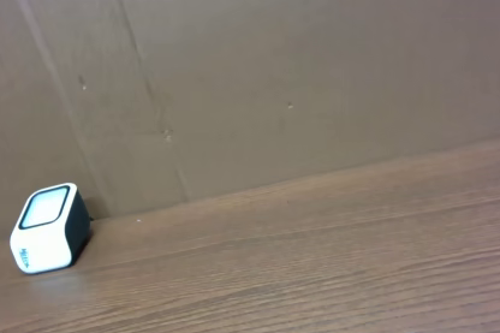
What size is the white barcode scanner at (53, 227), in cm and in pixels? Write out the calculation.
Physical size ≈ 11.9 cm
Endpoints: (9, 239), (89, 219)
Size in pixels = √((89 − 9)² + (239 − 219)²) = 82 px
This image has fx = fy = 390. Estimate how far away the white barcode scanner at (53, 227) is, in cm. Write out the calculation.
Distance = focal length × physical size / size in pixels = 390 × 11.9 / 82 = 56.6 cm
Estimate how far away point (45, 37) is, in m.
0.573
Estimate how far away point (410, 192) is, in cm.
48.4
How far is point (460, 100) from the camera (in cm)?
53.3
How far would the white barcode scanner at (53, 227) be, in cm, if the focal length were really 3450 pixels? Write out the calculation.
Distance = focal length × physical size / size in pixels = 3450 × 11.9 / 82 = 500.7 cm
